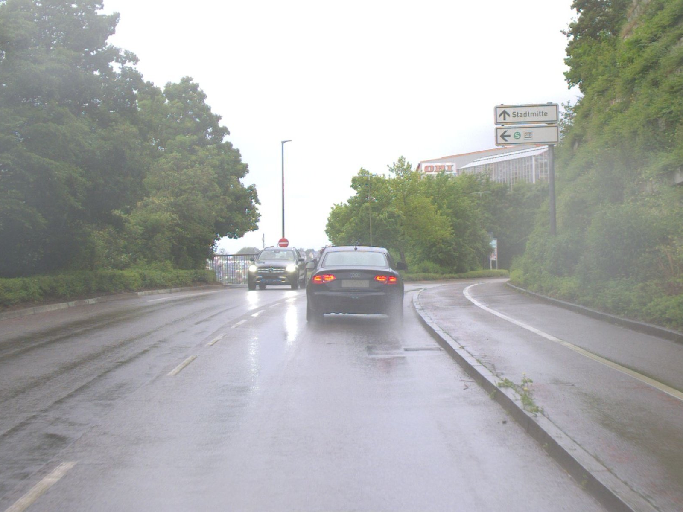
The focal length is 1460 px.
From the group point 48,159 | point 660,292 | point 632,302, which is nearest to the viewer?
point 660,292

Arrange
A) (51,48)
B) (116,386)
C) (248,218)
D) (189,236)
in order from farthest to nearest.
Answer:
(248,218)
(189,236)
(51,48)
(116,386)

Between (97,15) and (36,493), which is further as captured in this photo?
(97,15)

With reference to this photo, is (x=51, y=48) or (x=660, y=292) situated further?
(x=51, y=48)

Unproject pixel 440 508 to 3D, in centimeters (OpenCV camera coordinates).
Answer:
(58, 146, 850)

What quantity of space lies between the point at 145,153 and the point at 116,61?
2.98m

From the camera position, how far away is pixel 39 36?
35801mm

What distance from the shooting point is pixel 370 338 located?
25.5m

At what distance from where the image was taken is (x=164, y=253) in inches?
1979

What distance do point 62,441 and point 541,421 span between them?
11.9ft

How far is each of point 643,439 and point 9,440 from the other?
4677 millimetres

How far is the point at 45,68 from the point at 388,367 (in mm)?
12520

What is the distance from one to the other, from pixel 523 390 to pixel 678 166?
42.1ft

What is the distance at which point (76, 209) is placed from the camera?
116 ft

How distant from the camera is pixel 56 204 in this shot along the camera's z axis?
3537cm

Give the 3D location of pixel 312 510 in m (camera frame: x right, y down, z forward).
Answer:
(-0.16, 1.42, 8.23)

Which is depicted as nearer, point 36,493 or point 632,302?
point 36,493

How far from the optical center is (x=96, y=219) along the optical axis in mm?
37620

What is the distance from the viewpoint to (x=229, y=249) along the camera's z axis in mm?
64014

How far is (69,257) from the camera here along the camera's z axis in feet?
134

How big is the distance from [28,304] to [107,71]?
9565 millimetres

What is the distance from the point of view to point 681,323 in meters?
19.9

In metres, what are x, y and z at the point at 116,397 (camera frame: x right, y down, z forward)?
(-2.12, 1.33, 13.83)
